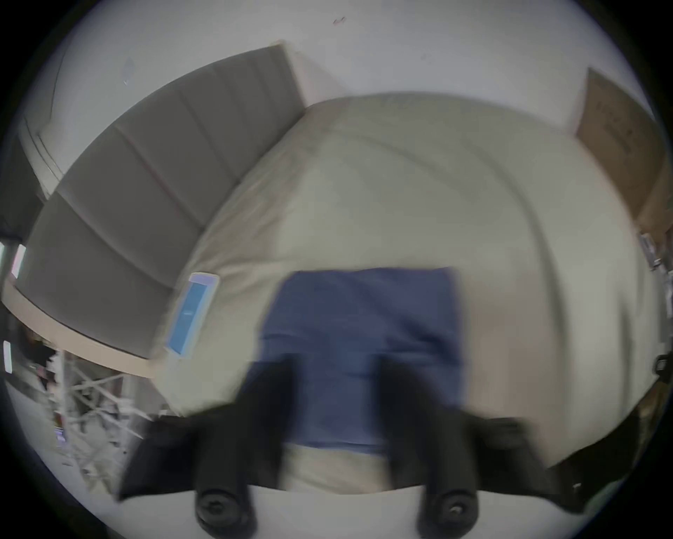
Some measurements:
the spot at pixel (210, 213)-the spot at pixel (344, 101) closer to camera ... spot at pixel (210, 213)
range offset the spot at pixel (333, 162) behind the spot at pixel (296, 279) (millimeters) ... 129
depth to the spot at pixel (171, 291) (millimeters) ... 321
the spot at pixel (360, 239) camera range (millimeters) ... 282
